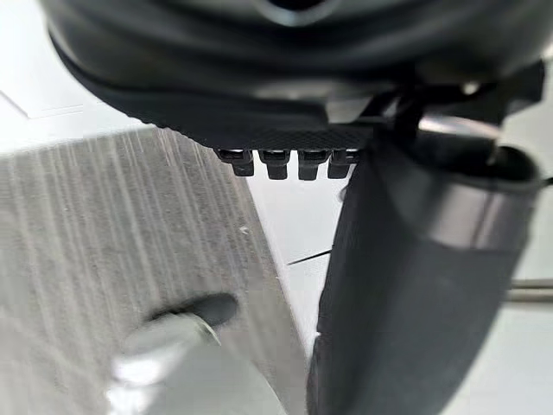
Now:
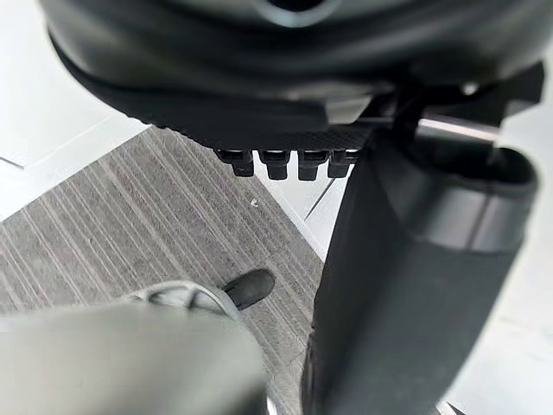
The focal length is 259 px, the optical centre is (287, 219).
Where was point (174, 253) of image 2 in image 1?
[148, 253]
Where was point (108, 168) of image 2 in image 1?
[114, 147]
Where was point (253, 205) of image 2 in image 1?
[242, 231]
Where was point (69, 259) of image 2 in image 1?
[37, 223]
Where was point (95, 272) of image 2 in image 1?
[58, 245]
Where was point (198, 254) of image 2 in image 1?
[171, 261]
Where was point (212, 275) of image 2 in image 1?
[177, 287]
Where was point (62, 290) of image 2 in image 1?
[17, 251]
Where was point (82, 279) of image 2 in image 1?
[42, 247]
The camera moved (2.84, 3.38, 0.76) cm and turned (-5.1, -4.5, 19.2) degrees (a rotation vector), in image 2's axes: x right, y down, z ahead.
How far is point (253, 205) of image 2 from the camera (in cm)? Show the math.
Same point in image 1: (242, 231)
Lens distortion: small
Corrected for the turn = (242, 231) rotated by (5.1, 4.5, -19.2) degrees = (265, 219)
Shift in y = 219 - 205 = 14 px
Pixels from centre = 219 - 219 = 0 px
Depth = (focal length · move down - pixels from centre · move ahead) / shift = (259 · 3.38 - 0 · 0.76) / 14 = (875.42 - 0) / 14 = 875.42 / 14 = 62.5 cm
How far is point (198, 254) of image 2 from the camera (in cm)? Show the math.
Same point in image 1: (171, 261)
Lens distortion: small
Corrected for the turn = (171, 261) rotated by (5.1, 4.5, -19.2) degrees = (211, 268)
Shift in y = 268 - 254 = 14 px
Pixels from centre = 268 - 219 = 49 px
Depth = (focal length · move down - pixels from centre · move ahead) / shift = (259 · 3.38 - 49 · 0.76) / 14 = (875.42 - 37.24) / 14 = 838.18 / 14 = 59.9 cm
